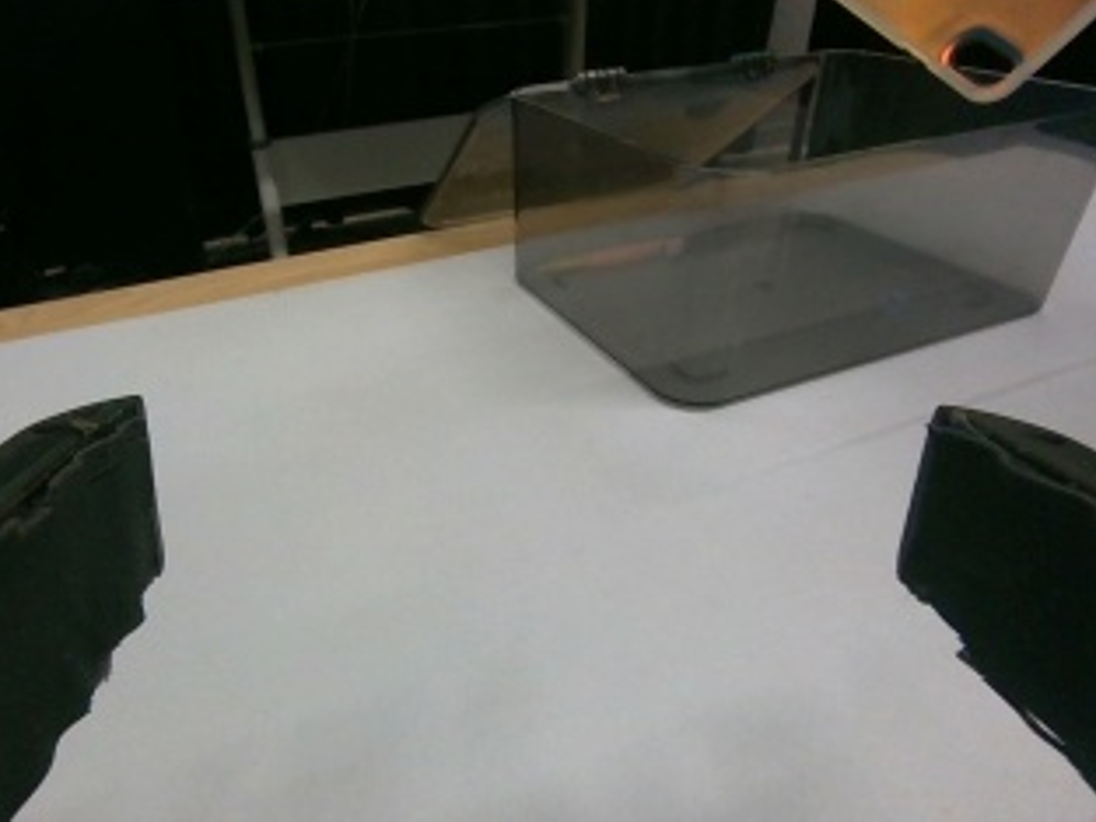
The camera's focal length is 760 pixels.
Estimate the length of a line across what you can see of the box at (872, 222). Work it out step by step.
Actual size ≈ 25.7 cm
Endpoints: (518, 243), (1084, 211)
Size in pixels = √((1084 − 518)² + (243 − 211)²) = 567 px
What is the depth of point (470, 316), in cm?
39.2
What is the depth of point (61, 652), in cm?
6.9
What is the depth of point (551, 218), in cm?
36.5
